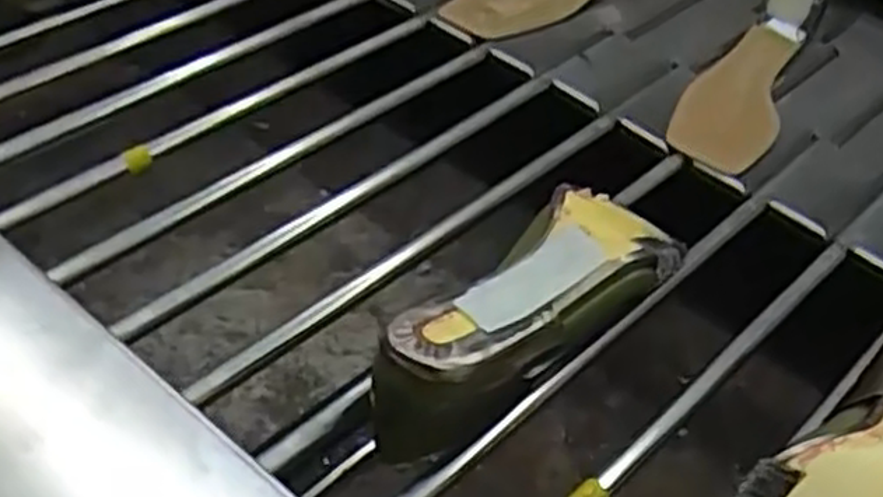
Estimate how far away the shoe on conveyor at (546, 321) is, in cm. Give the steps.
Opposite edges: (380, 458), (660, 227)
Actual span ≈ 20.4 cm
Apparent span = √((660 − 380)² + (458 − 227)²) = 363 px
Focal length ≈ 990 px
Distance from the camera = focal length × actual span ÷ apparent span = 990 × 20.4 ÷ 363 = 55.6 cm
